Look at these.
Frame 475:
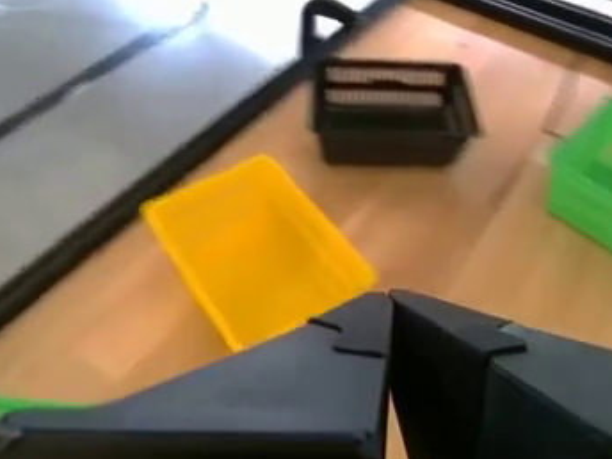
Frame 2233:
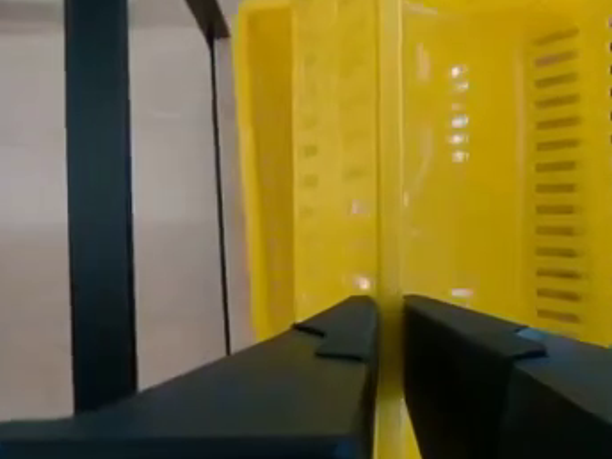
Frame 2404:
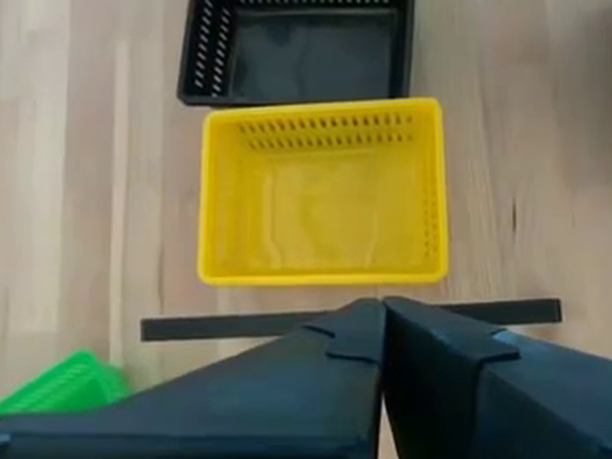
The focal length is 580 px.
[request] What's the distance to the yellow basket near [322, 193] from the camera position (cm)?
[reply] 42.7
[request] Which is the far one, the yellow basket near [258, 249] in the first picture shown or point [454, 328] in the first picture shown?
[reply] yellow basket near [258, 249] in the first picture shown
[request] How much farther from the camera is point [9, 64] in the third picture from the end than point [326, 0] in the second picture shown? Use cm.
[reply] 187.8
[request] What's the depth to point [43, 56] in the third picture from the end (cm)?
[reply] 205.2
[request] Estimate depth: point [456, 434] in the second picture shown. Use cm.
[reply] 6.6
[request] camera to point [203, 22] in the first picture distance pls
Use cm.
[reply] 222.0
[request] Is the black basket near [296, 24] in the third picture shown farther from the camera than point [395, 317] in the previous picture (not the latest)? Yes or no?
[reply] yes
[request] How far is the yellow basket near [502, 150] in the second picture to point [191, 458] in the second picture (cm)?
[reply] 18.6
